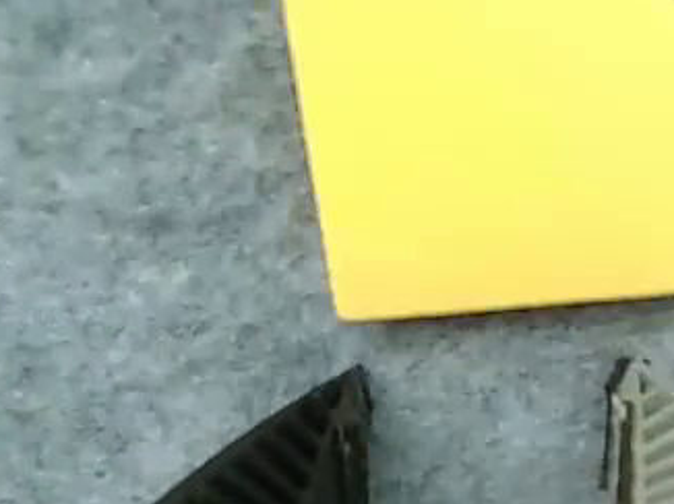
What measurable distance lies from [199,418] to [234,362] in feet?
0.04

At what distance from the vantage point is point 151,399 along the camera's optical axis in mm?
142

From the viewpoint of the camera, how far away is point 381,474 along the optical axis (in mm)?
143

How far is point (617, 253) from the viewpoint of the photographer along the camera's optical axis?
4.72 inches

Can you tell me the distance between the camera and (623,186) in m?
0.12

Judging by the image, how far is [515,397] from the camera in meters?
0.14

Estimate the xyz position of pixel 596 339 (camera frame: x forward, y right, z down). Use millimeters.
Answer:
(132, 37, 13)

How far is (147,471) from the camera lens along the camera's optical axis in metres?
0.14

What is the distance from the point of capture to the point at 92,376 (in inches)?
5.60

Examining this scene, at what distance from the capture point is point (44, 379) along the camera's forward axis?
0.14 meters

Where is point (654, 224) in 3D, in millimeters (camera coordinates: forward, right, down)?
(118, 41, -4)

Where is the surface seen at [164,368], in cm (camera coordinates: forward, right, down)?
(14.0, -2.5, 1.7)

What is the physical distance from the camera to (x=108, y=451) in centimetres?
14.5
